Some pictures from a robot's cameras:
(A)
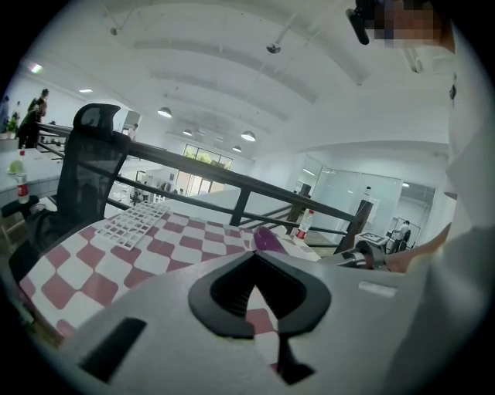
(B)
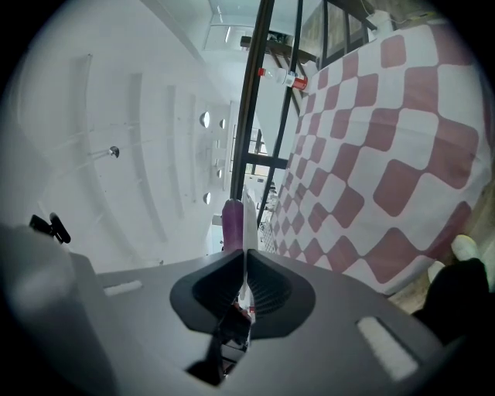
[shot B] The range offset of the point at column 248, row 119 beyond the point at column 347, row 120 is 337 mm.
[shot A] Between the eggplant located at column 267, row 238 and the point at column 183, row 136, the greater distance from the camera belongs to the point at column 183, row 136.
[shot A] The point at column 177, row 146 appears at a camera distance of 5584 mm.
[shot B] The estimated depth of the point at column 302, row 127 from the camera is 458 mm.
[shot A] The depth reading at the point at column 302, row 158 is 3576 mm.
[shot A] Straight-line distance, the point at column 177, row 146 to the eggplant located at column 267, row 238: 7301 mm.
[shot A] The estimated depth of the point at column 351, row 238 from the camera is 1340 mm.
